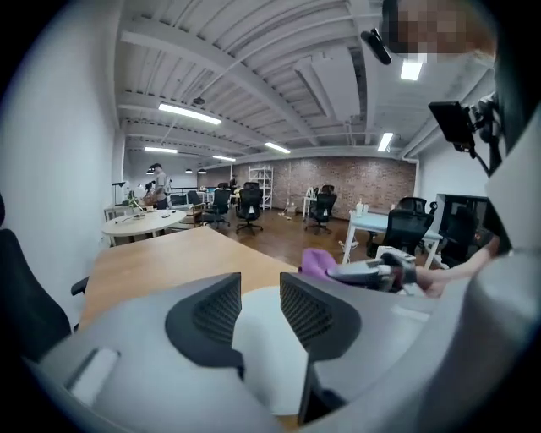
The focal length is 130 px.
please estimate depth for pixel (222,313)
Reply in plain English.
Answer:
Around 7.9 cm.
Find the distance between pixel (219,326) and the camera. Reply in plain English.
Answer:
7.4 cm, roughly.
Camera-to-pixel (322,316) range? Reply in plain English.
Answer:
Approximately 6.2 cm.
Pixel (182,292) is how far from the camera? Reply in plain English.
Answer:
6.2 cm or so.
